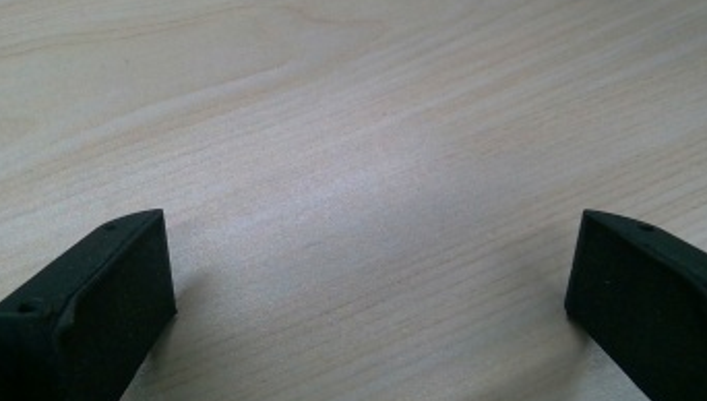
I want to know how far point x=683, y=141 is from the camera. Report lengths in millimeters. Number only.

135

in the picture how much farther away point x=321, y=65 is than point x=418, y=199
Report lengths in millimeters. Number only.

22

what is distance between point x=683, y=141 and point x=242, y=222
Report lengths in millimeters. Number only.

128

